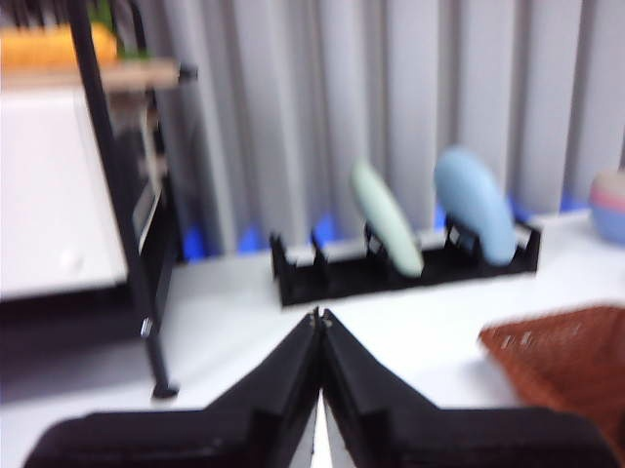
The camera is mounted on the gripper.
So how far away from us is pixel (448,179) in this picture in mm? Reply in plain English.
Roughly 661mm from the viewpoint.

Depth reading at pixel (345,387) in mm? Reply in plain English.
The depth is 85mm.

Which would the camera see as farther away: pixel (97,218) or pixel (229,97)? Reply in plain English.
That's pixel (229,97).

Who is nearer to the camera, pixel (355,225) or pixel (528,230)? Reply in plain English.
Closer: pixel (528,230)

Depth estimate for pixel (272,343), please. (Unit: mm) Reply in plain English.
564mm from the camera.

